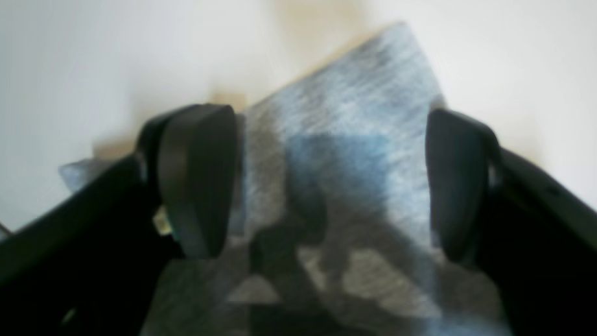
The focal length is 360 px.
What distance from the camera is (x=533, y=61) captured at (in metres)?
0.103

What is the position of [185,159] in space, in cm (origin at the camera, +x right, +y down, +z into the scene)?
(-2.3, -0.2, 7.5)

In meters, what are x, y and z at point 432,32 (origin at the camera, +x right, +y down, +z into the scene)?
(0.044, -0.044, 0.111)

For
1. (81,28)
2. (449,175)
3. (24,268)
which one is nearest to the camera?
(24,268)

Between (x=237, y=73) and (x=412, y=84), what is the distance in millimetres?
62

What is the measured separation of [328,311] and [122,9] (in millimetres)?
137

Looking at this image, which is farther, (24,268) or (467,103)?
(467,103)

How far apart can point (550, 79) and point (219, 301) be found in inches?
5.18

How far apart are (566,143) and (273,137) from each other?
0.307ft

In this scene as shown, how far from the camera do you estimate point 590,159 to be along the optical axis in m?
0.099

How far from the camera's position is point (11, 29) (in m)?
0.158

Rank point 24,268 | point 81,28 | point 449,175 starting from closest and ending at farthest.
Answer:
point 24,268, point 449,175, point 81,28

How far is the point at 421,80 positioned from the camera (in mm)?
112

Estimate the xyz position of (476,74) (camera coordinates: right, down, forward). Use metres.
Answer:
(0.056, -0.029, 0.107)

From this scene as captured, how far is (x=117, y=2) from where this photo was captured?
14.3 cm

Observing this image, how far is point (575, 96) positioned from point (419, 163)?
0.050 m

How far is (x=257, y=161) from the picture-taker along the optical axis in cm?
12.8

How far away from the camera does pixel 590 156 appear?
9.9 centimetres

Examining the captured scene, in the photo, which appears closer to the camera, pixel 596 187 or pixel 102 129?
pixel 596 187

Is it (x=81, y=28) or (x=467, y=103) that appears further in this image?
(x=81, y=28)

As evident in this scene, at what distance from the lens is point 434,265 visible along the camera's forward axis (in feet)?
0.368

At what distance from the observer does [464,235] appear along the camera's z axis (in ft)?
0.247

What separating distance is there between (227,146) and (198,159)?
1.8 centimetres
